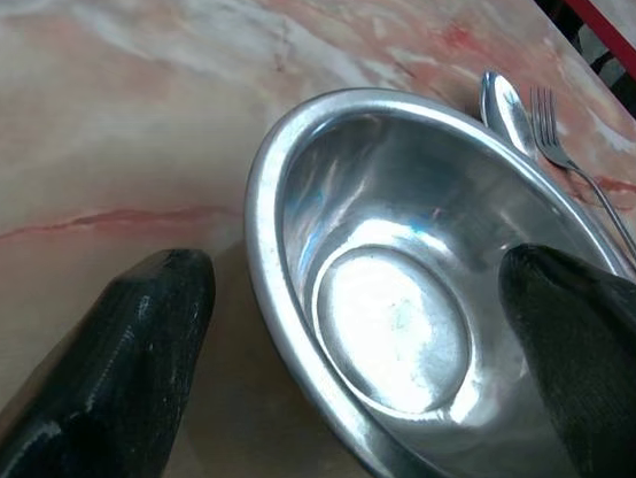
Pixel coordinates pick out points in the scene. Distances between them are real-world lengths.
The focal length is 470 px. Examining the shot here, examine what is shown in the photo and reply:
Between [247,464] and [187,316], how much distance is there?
0.04 m

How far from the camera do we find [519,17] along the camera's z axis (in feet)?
1.35

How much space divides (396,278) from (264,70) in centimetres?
10.6

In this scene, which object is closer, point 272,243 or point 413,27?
point 272,243

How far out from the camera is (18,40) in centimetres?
15.0

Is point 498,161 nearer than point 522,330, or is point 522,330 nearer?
point 522,330

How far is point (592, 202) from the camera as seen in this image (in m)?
0.26

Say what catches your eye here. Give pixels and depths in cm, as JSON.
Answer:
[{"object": "bowl", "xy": [398, 300], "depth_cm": 15.2}]

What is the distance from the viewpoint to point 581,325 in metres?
0.07

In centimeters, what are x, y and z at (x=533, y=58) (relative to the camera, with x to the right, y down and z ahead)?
(17.0, -14.3, 36.0)

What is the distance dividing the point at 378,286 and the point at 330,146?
50mm

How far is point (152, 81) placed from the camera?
165mm

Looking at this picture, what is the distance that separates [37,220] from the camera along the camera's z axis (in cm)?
11.9

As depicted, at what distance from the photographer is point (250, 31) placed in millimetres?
209

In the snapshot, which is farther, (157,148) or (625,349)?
(157,148)

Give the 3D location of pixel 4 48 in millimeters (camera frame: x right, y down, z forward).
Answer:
(-99, -60, 146)

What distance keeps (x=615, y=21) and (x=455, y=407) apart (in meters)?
0.63

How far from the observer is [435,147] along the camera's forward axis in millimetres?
145
